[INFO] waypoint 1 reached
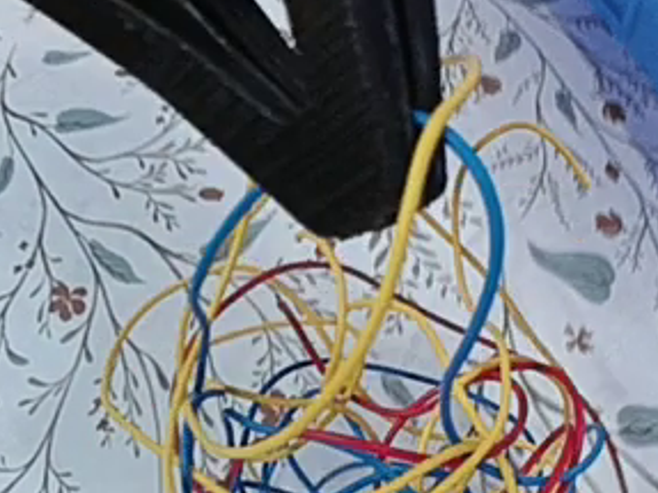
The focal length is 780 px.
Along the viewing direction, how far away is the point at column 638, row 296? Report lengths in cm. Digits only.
26
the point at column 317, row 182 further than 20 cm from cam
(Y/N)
N
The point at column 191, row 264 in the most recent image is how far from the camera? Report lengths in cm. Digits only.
27
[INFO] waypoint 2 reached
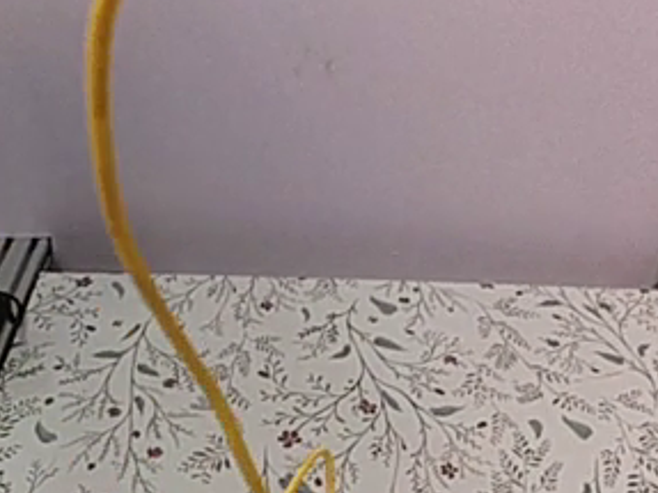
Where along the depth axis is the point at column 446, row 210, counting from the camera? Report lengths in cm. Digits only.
84
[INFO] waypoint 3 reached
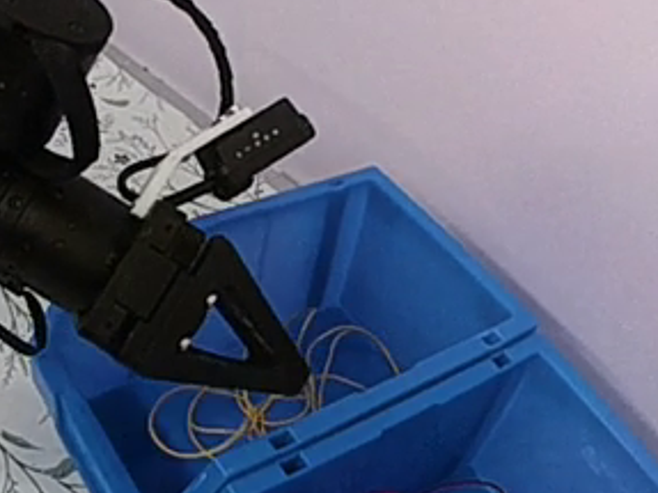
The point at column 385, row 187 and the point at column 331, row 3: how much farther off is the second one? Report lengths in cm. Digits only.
9
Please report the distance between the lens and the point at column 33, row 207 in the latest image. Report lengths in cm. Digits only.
31
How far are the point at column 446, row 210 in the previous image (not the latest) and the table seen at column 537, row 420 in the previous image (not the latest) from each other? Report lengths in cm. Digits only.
28
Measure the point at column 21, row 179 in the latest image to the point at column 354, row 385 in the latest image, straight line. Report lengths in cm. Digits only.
27
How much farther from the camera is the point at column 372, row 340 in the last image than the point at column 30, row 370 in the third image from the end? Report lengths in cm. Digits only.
28
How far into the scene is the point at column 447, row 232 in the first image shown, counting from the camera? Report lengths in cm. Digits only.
28
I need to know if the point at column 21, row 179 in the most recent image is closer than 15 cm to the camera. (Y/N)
N
